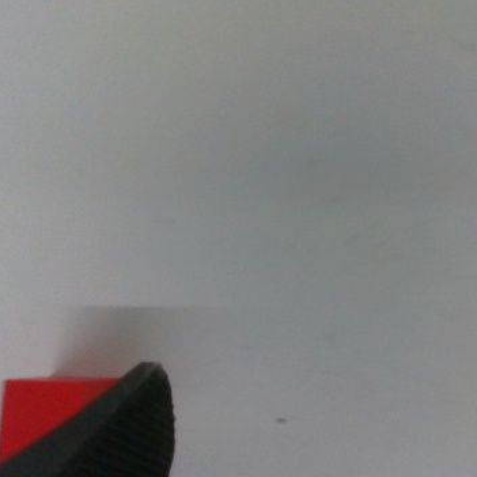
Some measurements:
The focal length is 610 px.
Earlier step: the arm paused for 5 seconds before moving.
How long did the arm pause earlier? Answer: 5 seconds
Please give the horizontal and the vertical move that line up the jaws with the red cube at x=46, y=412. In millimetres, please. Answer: Left 162 millimeters, then down 136 millimeters
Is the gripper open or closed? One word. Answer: Unclear
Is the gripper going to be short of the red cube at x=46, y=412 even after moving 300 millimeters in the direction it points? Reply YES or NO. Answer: NO
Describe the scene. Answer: A plain, pale grey surface fills most of the view, with a small dark speck on it. At the lower left, a bright red block-like object is partly covered by a dark, ridged gripper finger.
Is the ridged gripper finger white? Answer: No, it's black.
